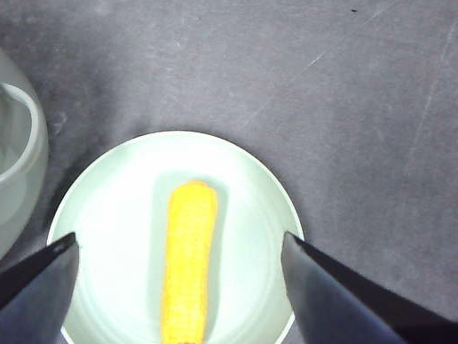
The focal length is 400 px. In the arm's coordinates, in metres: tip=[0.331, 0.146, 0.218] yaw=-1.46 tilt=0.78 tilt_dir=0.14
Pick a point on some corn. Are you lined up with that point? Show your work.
Corn: pixel (193, 208)
Going straight down, the gripper lands at: (185, 292)
Offset right in the picture ≈ 0.006 m
Offset up in the picture ≈ 0.060 m
Picture right, in the arm's axes = (cos(yaw), sin(yaw)) = (cos(-1.46), sin(-1.46)) = (0.111, -0.994)
Picture up, in the arm's axes = (-sin(yaw), cos(yaw)) = (0.994, 0.111)
Move = offset right × picture right + offset up × picture up = 0.006 × (0.111, -0.994) + 0.060 × (0.994, 0.111) = (0.060, 0.001) m
Goal = tip + move = (0.331, 0.146) + (0.060, 0.001) = (0.391, 0.147) m
Length of the move = √(0.060² + 0.001²) = 0.060 m
Lined up (within 0.02 m)? 0.060 ≥ 0.02, so no
